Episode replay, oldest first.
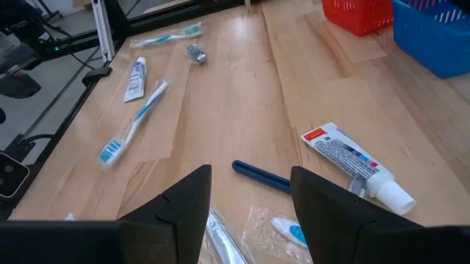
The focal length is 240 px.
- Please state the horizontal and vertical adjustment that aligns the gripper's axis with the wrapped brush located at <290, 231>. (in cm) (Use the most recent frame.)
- Right: 3.2 cm, then down: 7.7 cm
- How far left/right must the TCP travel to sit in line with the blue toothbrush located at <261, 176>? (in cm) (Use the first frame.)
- Right: 1.5 cm
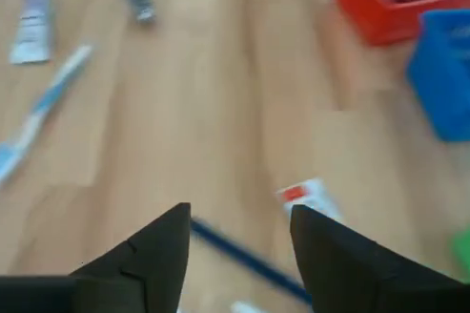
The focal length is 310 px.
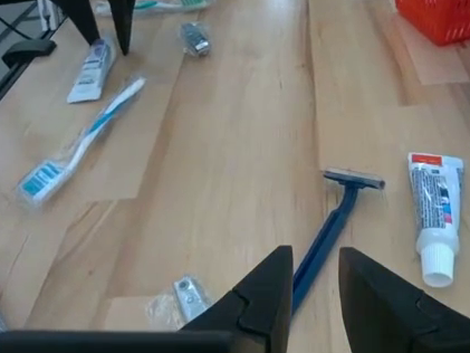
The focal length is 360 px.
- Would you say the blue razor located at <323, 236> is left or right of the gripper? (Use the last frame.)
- Right
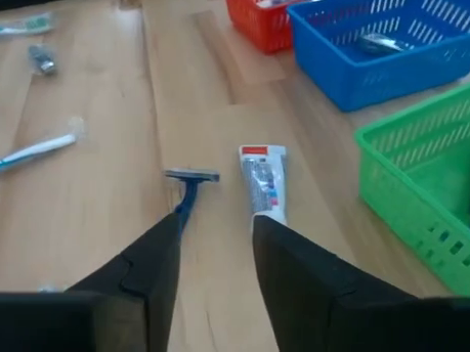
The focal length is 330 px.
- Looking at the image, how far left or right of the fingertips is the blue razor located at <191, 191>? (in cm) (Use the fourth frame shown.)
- Left: 1.2 cm
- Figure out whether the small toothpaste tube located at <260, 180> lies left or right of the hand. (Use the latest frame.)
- Right
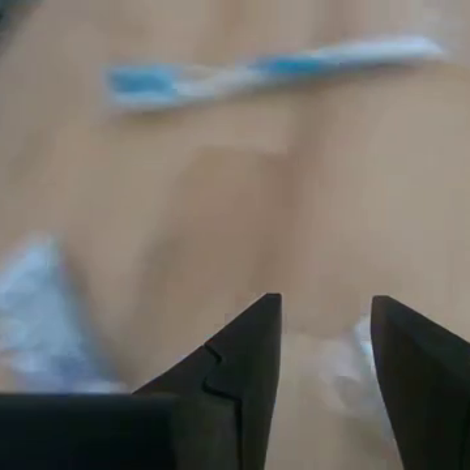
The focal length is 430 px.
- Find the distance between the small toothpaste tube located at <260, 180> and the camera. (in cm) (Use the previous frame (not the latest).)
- 23.6 cm
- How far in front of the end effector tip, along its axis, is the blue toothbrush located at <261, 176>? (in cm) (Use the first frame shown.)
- 9.3 cm
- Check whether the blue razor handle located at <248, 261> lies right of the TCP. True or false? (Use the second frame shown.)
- True
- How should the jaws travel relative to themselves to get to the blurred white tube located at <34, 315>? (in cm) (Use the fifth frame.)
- Left: 10.5 cm, then down: 2.4 cm, then forward: 3.8 cm
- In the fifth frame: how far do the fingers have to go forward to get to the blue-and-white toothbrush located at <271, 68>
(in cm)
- 12.4 cm
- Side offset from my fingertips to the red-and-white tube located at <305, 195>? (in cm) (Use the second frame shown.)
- Right: 5.7 cm
